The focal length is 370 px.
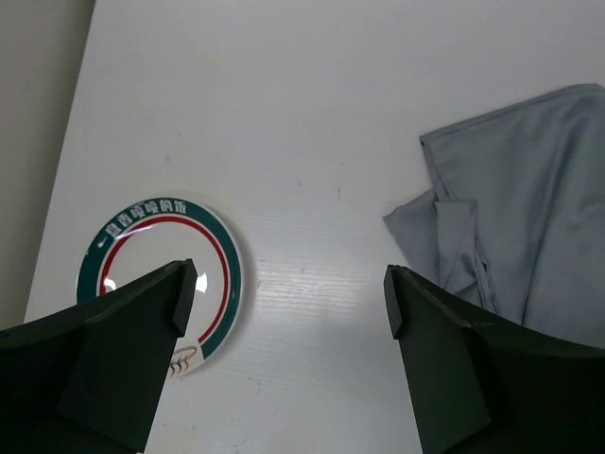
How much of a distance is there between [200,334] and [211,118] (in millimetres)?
256

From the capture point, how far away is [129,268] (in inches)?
17.16

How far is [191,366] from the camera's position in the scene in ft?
1.31

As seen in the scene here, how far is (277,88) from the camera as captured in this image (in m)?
0.45

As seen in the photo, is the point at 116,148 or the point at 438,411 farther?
the point at 116,148

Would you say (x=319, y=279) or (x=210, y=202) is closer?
(x=319, y=279)

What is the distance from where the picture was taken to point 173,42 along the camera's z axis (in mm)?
490

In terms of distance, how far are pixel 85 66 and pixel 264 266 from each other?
381 millimetres

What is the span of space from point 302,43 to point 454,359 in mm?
453

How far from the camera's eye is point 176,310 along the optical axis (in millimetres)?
137

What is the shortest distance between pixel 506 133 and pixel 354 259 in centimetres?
20.8

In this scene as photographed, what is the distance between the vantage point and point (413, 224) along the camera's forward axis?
0.39 meters

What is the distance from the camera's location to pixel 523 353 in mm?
64

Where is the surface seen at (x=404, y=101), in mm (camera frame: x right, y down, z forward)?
(115, -146, 419)

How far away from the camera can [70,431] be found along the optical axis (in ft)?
0.26

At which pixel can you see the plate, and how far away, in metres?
(219, 255), 0.418 metres

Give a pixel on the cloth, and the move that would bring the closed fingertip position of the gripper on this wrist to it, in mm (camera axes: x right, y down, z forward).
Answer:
(529, 208), offset (236, -39, 223)

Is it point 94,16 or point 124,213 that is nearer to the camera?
point 124,213

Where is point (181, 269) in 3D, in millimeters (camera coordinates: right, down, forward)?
(-47, 15, 144)
